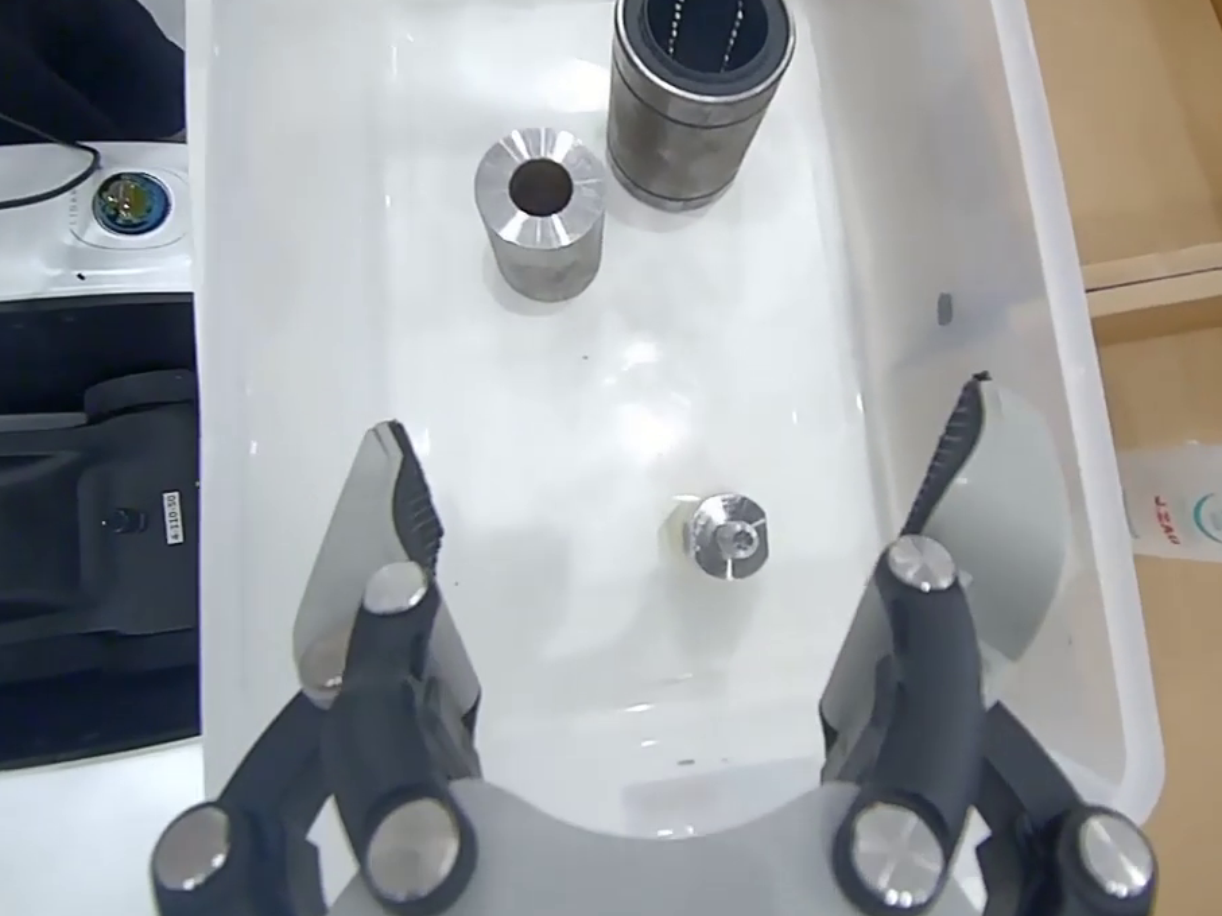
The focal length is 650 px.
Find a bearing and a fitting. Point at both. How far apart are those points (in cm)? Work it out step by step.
Bearing: pixel (690, 89), depth ≈ 17.6 cm
Fitting: pixel (721, 534), depth ≈ 19.5 cm
Gap across the image ≈ 12.6 cm
Depth gap = 19.5 − 17.6 = 1.9 cm
Distance = √(gap across the image² + depth gap²) = √(12.6² + 1.9²) = 12.7 cm
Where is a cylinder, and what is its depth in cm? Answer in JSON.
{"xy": [542, 213], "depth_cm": 19.8}
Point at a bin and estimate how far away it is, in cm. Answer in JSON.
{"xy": [1016, 127], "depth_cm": 16.0}
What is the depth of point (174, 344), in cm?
48.4
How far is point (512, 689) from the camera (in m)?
0.217
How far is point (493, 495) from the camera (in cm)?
22.4
